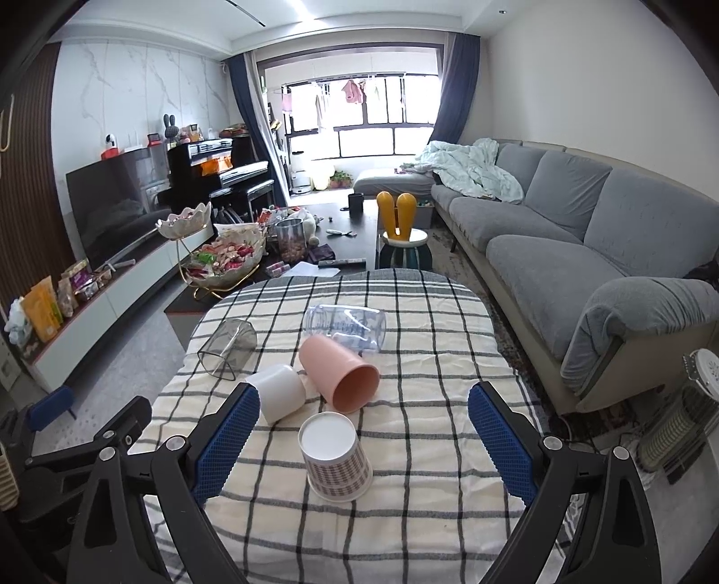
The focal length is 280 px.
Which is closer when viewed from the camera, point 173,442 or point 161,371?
point 173,442

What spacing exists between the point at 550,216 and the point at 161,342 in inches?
94.21

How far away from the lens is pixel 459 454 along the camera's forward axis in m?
0.280

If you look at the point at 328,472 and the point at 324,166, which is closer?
the point at 328,472

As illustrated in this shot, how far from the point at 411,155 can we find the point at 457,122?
174.1 cm

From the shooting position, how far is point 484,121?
2.533m

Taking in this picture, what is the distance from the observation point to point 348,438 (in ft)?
0.723

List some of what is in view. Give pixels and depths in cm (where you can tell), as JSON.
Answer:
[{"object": "white cup", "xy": [283, 393], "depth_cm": 31.6}, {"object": "clear cup", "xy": [346, 330]}, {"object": "snack packets", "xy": [43, 308]}]

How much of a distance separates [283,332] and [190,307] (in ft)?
1.582

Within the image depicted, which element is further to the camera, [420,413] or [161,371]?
[161,371]

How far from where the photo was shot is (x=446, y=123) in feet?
8.581

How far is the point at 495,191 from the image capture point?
1724mm

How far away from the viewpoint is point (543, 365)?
2.379ft

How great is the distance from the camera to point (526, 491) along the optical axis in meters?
0.058

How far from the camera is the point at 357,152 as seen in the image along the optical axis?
4.263 m

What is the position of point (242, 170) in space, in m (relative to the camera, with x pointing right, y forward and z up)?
(-1.236, 2.376, 1.415)

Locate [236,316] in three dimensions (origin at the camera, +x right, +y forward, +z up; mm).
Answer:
(-269, 542, -15)

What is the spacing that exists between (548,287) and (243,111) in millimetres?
3702
